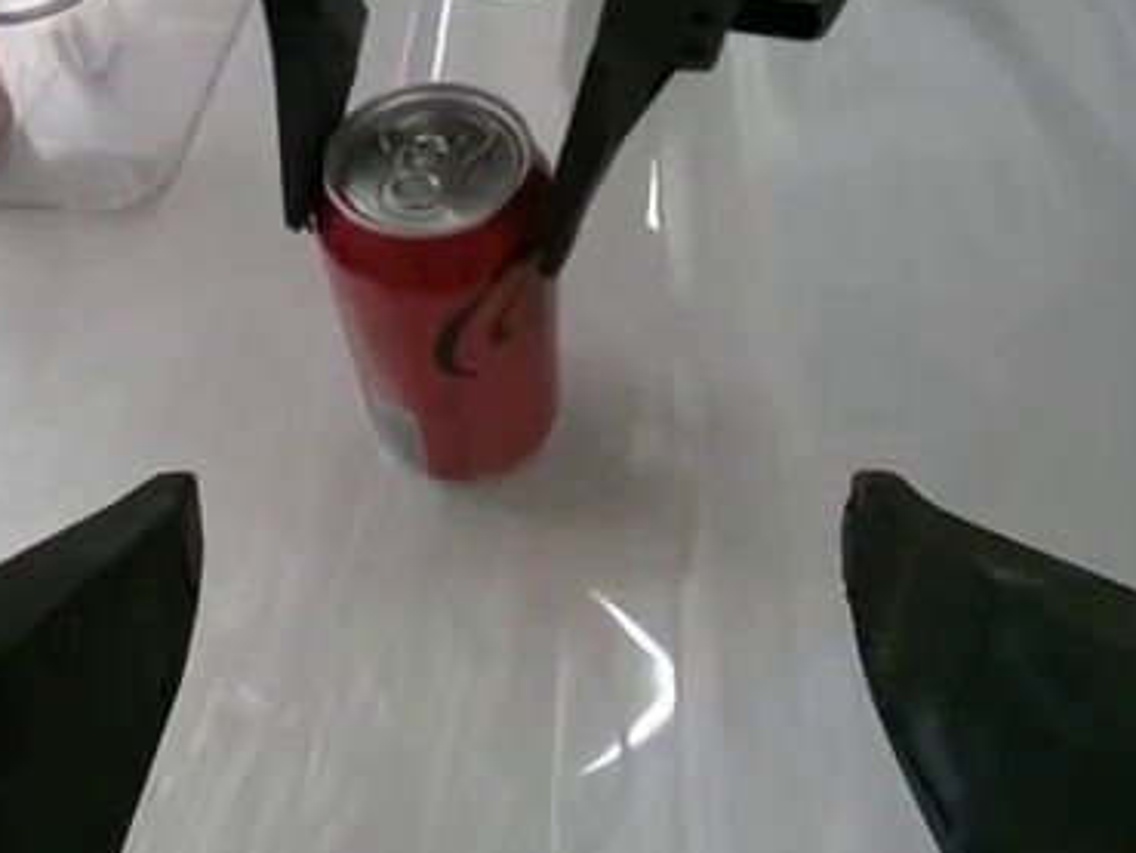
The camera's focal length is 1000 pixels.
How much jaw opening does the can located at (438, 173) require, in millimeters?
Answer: About 56 millimeters
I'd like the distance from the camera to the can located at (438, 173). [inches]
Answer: About 10.2 inches
